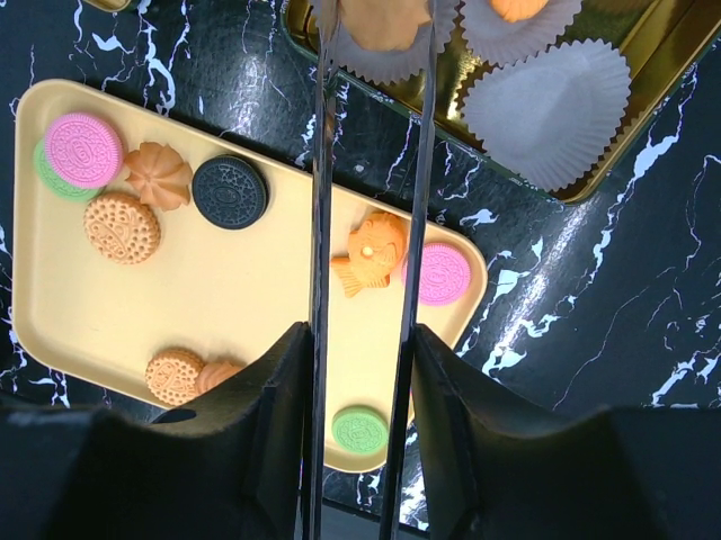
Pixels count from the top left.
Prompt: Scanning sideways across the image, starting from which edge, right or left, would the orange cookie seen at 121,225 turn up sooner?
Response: left

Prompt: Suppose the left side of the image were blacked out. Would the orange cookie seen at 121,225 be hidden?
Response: yes

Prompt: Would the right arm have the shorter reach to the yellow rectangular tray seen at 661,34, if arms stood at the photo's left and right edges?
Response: yes

